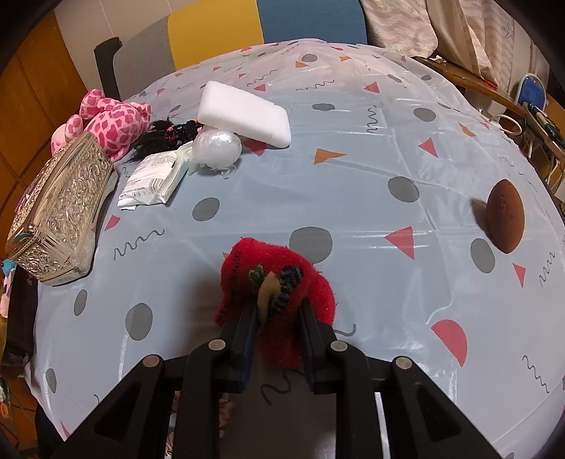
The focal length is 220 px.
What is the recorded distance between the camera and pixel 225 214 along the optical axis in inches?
7.07

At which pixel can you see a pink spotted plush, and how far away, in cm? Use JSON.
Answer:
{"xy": [113, 124], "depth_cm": 22.3}

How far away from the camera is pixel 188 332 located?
0.132 m

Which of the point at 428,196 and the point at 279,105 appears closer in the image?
the point at 428,196

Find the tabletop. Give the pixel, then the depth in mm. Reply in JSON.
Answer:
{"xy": [353, 170], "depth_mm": 181}

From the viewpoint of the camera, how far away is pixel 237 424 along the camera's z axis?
95 millimetres

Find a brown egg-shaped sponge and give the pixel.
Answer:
(505,215)

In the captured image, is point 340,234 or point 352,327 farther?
point 340,234

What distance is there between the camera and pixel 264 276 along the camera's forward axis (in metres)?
0.110

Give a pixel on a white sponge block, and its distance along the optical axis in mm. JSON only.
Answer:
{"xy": [244, 113], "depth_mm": 175}

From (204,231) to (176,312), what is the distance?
0.232 ft

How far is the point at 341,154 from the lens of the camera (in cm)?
19.4

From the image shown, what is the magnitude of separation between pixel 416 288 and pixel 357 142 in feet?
0.526

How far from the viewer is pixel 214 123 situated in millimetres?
168

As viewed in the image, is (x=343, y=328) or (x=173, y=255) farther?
(x=173, y=255)

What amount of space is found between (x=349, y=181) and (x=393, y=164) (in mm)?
56

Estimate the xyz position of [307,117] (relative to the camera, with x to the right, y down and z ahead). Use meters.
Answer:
(0.037, -0.161, 0.234)

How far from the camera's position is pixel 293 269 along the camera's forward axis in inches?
4.29

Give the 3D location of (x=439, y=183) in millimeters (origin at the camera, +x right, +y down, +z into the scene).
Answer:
(155, -60, 159)

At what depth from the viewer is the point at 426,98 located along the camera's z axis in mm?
205
